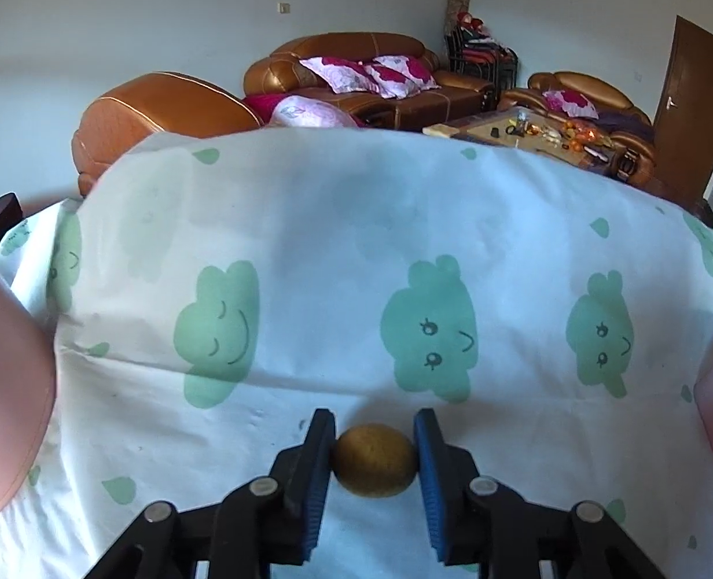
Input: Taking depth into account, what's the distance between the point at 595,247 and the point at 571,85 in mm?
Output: 3898 mm
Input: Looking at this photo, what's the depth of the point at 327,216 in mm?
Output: 161 mm
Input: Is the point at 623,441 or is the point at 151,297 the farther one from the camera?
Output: The point at 151,297
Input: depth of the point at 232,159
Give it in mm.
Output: 167 mm
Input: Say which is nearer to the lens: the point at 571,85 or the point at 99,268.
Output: The point at 99,268
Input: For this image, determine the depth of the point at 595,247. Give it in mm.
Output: 154 mm
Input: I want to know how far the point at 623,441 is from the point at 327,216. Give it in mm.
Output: 174 mm
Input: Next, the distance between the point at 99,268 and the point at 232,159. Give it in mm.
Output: 92 mm
